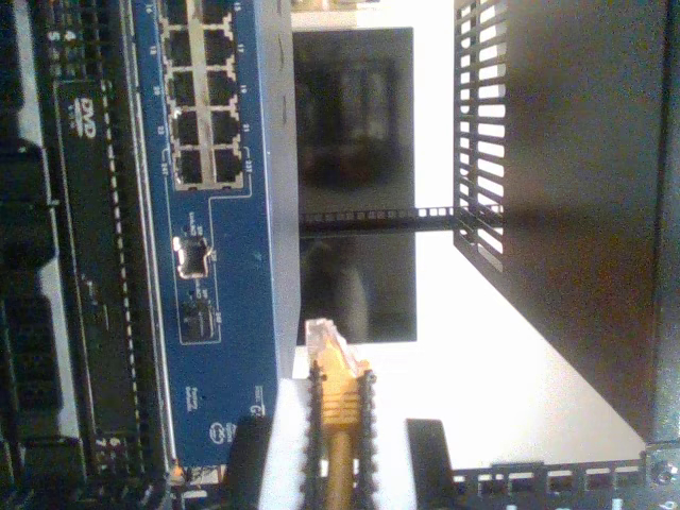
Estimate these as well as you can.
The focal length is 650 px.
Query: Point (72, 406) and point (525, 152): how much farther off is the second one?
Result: That's about 7 in.
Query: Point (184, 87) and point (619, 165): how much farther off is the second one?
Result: That's about 2 in.
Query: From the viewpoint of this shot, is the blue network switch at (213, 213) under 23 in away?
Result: yes
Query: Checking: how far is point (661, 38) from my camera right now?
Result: Somewhere near 10 in.
